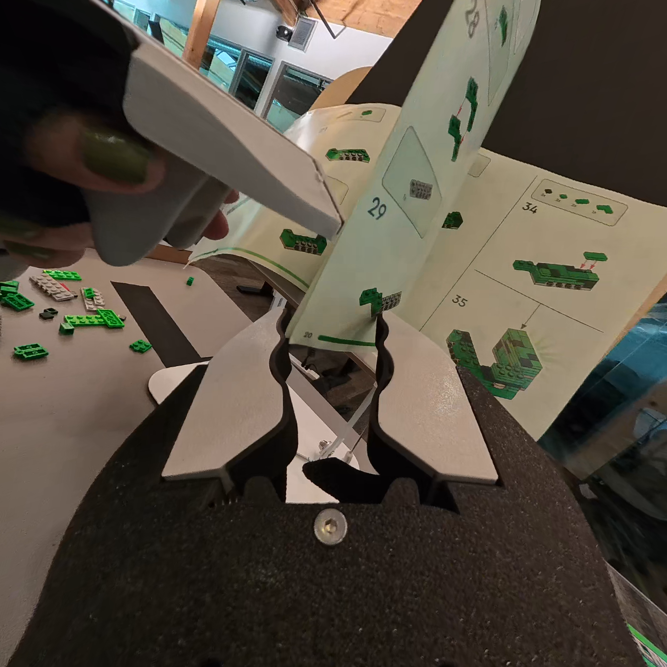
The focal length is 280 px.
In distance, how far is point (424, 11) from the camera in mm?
269

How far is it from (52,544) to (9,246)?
17.7 centimetres

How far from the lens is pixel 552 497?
0.190ft

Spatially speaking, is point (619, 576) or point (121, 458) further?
point (619, 576)

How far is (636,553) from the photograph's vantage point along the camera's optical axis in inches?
77.54

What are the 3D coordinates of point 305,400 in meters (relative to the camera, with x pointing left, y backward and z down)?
(0.041, -0.403, 0.096)

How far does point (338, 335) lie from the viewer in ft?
0.41

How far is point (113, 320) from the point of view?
1.078ft

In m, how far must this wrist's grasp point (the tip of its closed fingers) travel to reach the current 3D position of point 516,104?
0.23

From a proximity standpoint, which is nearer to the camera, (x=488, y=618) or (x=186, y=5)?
(x=488, y=618)

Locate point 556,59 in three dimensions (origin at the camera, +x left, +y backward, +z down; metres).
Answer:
(-0.172, -0.215, -0.211)

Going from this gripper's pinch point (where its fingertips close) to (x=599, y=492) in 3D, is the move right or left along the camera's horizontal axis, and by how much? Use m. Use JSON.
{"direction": "right", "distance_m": 1.923}

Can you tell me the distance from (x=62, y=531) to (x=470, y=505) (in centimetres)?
24.1

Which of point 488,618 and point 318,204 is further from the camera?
point 318,204

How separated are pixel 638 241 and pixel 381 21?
532.3 cm

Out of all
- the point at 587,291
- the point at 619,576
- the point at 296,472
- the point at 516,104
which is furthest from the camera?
the point at 619,576

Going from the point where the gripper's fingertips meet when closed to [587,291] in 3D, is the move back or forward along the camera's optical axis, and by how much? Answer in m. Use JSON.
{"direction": "forward", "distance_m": 0.037}

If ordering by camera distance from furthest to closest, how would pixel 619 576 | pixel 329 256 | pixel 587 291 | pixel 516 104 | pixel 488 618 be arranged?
1. pixel 619 576
2. pixel 516 104
3. pixel 587 291
4. pixel 329 256
5. pixel 488 618

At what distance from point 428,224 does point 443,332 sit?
8.9cm

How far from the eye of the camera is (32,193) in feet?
0.23

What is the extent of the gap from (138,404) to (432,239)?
0.954 feet

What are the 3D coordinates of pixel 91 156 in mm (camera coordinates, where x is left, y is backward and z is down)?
(53, -61, -39)

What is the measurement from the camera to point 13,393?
0.22 metres

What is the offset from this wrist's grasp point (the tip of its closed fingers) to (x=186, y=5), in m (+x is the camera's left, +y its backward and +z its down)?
(2.351, -4.338, -5.251)

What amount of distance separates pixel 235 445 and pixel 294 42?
253.84 inches

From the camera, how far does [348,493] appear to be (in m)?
0.18

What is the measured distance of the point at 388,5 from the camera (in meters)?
3.59
